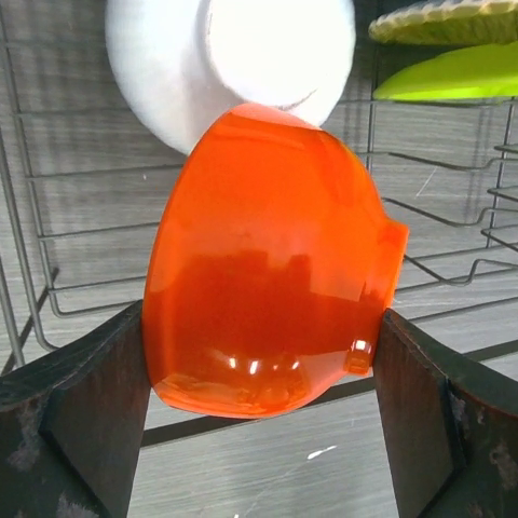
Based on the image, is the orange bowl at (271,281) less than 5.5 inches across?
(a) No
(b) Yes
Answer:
(b)
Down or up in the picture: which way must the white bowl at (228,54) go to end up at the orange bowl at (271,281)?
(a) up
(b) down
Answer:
(b)
